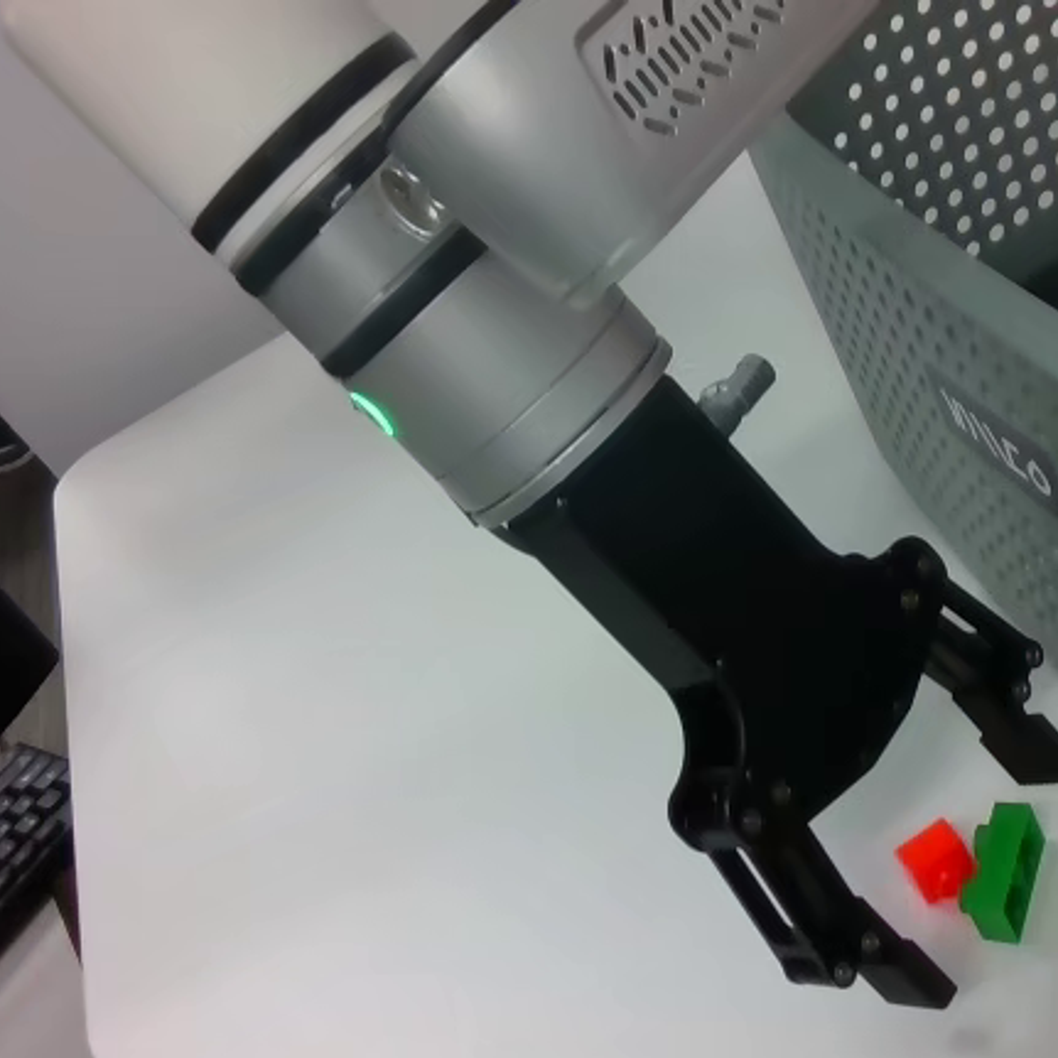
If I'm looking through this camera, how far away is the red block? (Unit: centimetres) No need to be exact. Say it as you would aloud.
thirty-seven centimetres
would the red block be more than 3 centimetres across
no
